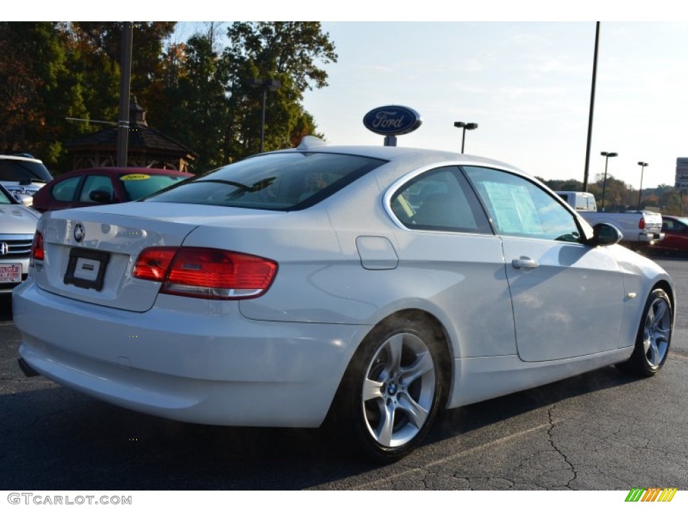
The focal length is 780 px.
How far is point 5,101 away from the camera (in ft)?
142

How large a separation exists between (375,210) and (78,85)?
4560cm

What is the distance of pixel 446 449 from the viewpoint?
3.85m

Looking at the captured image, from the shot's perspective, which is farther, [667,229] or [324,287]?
[667,229]

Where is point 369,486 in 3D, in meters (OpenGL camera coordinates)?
(0.11, -0.96, -3.28)

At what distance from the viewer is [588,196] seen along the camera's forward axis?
31.9m

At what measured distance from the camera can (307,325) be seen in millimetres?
3118

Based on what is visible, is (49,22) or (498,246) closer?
(498,246)

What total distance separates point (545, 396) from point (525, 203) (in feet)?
4.35

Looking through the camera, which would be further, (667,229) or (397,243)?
(667,229)

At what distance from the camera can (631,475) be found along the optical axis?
361 cm

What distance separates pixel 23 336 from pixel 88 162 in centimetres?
2788

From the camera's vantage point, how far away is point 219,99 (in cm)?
4860

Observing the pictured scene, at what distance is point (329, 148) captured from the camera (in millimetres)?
4315

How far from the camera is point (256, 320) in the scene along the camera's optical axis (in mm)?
3010

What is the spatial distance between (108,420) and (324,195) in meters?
1.67

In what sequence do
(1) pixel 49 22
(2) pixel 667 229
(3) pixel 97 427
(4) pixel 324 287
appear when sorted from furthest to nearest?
(1) pixel 49 22, (2) pixel 667 229, (3) pixel 97 427, (4) pixel 324 287

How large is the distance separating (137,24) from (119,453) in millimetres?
53758

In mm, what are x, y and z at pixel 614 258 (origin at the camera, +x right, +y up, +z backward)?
(1759, -2, -5082)

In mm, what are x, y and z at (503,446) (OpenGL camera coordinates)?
(806, -952, -3950)

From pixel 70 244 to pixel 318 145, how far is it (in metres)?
1.63

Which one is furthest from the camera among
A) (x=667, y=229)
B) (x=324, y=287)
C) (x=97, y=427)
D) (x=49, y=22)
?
(x=49, y=22)

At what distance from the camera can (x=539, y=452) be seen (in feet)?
12.7
